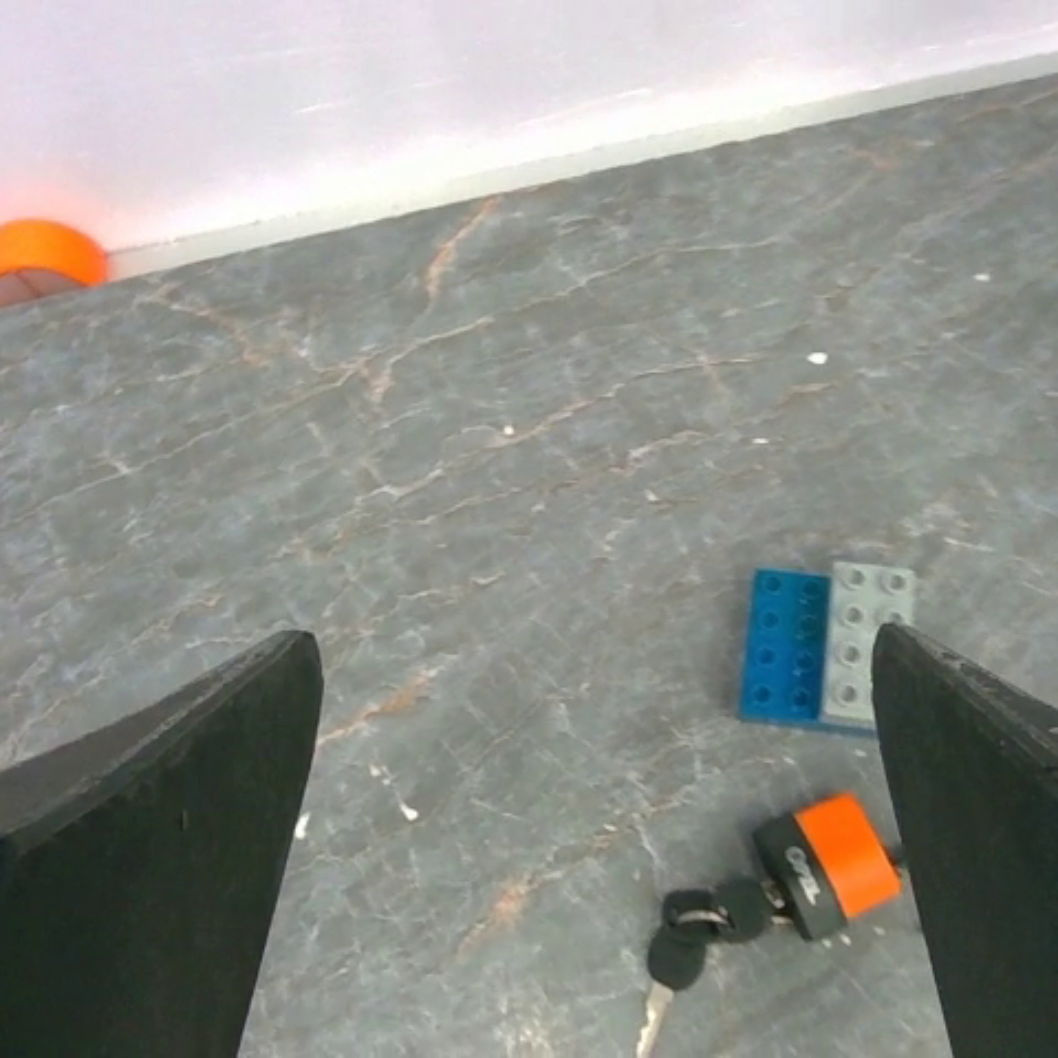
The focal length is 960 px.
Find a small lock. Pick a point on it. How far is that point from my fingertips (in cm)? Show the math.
Where the fingertips would meet: pixel (593, 651), depth ≈ 14.9 cm
Small lock: pixel (827, 865), depth ≈ 36.2 cm
Ahead = object depth - fingertip depth = 36.2 - 14.9 = 21.3 cm
Right of the fingertips ≈ 8.6 cm
Down from the fingertips ≈ 10.8 cm
Distance = √(ahead² + right² + down²) = √(21.3² + 8.6² + 10.8²) = 25.4 cm
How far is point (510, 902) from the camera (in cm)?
38.7
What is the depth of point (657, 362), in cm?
48.1
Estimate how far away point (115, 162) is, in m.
0.505
